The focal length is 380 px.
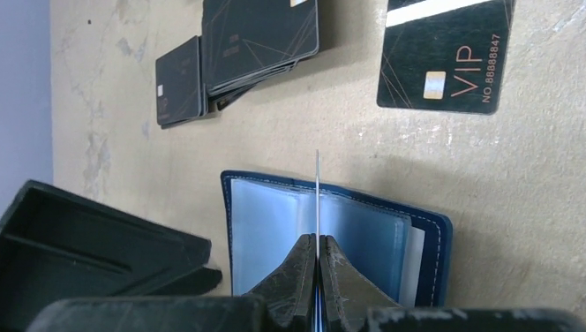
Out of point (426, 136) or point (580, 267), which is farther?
point (426, 136)

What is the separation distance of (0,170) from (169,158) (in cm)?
46.4

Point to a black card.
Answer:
[317, 187]

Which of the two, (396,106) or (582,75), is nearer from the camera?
(582,75)

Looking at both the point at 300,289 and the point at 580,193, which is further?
the point at 580,193

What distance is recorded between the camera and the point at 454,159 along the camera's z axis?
148mm

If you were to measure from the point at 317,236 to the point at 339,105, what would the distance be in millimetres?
76

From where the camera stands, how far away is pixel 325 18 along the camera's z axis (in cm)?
19.7

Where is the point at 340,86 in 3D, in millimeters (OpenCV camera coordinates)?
(24, -39, 191)

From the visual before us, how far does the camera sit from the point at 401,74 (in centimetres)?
16.5

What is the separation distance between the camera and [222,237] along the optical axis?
27.1cm

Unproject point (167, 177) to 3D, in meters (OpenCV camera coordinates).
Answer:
(-0.105, 0.010, 0.332)

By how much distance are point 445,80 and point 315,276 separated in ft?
0.317

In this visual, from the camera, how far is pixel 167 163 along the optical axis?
0.332 meters

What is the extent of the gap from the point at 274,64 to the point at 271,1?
0.031 metres

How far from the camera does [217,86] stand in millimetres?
230

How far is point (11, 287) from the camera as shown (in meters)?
0.164

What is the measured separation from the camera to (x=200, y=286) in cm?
26.4
